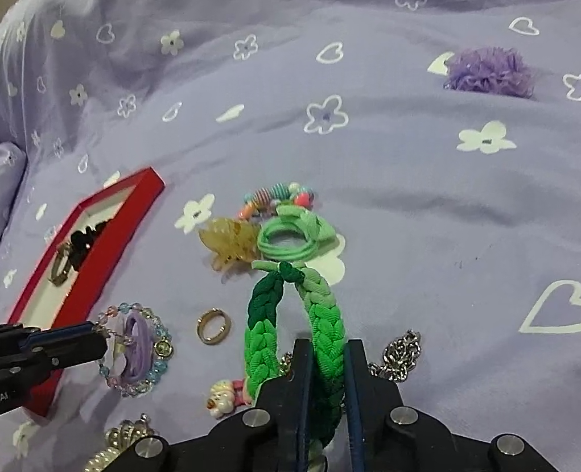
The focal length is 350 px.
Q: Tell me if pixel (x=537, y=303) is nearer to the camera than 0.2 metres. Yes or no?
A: Yes.
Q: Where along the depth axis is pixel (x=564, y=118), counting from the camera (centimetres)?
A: Around 18.2 centimetres.
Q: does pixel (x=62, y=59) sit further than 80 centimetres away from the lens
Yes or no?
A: No.
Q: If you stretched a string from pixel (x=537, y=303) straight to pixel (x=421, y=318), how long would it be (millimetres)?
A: The distance is about 57 millimetres.
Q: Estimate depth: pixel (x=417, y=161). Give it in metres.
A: Close to 0.223 metres.
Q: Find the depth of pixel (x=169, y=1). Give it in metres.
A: 0.467 metres or so.
